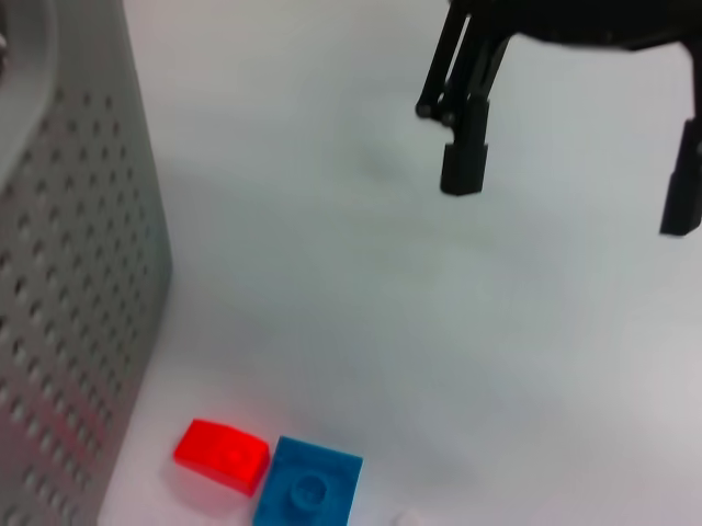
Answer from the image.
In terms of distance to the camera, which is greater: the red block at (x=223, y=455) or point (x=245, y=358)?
Point (x=245, y=358)

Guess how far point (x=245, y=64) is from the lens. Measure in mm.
370 millimetres

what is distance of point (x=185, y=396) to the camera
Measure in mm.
264 millimetres

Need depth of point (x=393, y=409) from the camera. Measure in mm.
266 millimetres

